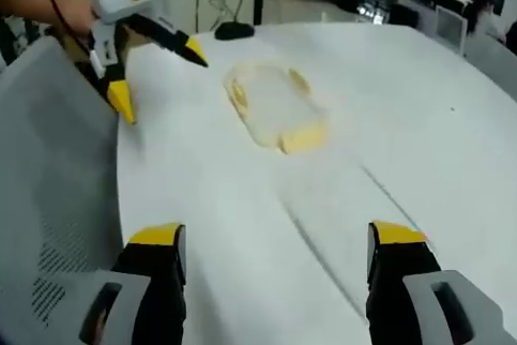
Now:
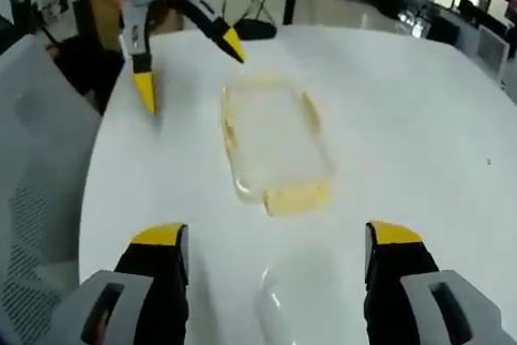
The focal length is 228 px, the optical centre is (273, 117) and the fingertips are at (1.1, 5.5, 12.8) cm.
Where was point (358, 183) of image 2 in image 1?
[347, 125]
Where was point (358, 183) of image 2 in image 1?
[347, 125]
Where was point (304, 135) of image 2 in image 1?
[298, 97]
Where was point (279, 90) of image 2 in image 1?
[270, 70]
